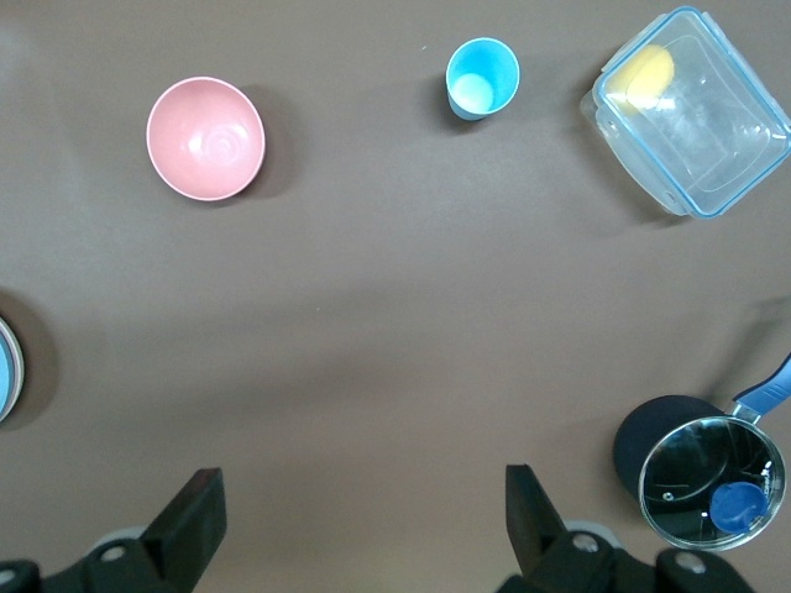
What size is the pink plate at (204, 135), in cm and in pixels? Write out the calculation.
Actual size ≈ 13.6 cm
Opposite edges: (177, 83), (233, 194)
Size in pixels = √((233 − 177)² + (194 − 83)²) = 124 px
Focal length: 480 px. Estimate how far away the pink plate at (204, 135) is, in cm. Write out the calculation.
Distance = focal length × actual size / size in pixels = 480 × 13.6 / 124 = 52.6 cm
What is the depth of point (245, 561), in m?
0.671
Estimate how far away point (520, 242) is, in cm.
60.7
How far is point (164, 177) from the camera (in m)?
0.554
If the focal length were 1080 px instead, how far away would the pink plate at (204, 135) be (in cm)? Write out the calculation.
Distance = focal length × actual size / size in pixels = 1080 × 13.6 / 124 = 118.5 cm
